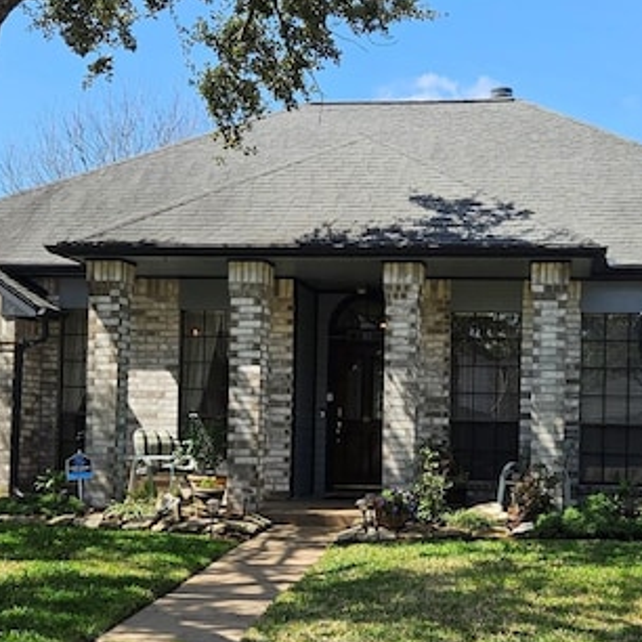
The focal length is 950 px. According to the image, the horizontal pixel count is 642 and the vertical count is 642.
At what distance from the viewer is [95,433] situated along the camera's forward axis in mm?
12941

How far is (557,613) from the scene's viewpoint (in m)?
6.95

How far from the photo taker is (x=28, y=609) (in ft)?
23.4

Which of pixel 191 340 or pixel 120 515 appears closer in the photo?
pixel 120 515

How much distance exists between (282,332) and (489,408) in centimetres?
337

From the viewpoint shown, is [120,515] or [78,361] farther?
[78,361]

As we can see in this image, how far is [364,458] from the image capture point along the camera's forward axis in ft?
49.8

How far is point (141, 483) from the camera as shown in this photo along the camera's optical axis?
13.1m

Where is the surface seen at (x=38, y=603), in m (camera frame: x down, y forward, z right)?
(2.16, 7.38, -2.13)

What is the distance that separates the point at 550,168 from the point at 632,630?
34.3 feet

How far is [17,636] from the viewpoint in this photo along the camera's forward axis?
6379 millimetres

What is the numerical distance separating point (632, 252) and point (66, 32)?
27.1 feet

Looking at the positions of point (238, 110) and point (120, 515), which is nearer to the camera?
point (120, 515)

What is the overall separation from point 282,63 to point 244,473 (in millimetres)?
5712

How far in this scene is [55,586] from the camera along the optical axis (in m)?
7.99

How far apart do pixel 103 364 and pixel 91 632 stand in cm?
671

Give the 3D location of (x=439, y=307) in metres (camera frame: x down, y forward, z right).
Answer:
(-0.19, 14.18, 1.78)

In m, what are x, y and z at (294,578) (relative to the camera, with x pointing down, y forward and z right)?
(2.40, 8.77, -0.24)

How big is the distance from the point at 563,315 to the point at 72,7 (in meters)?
7.59

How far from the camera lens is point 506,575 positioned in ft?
27.9

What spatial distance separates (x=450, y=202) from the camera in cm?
1361
